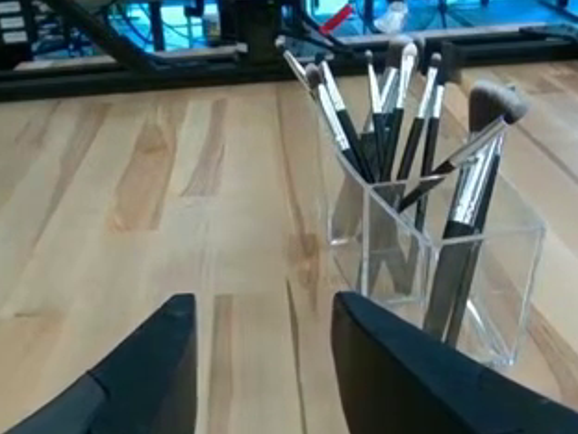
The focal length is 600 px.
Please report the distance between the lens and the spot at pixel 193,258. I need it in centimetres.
39.3
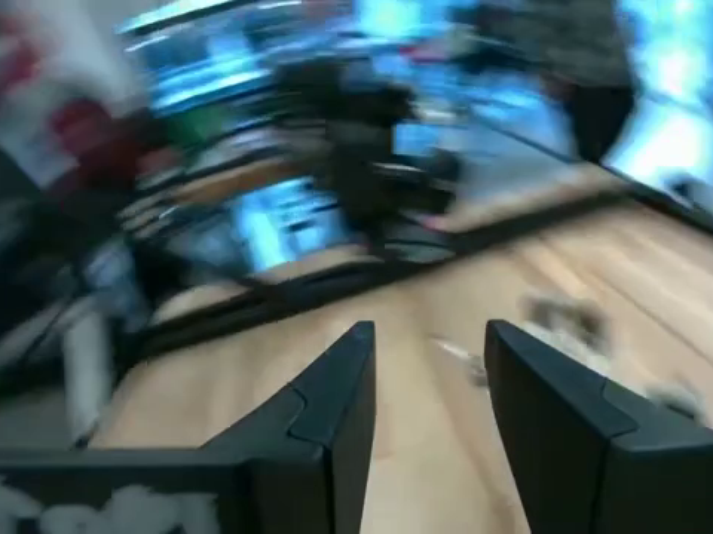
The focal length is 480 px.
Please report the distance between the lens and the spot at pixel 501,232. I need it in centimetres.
65.4
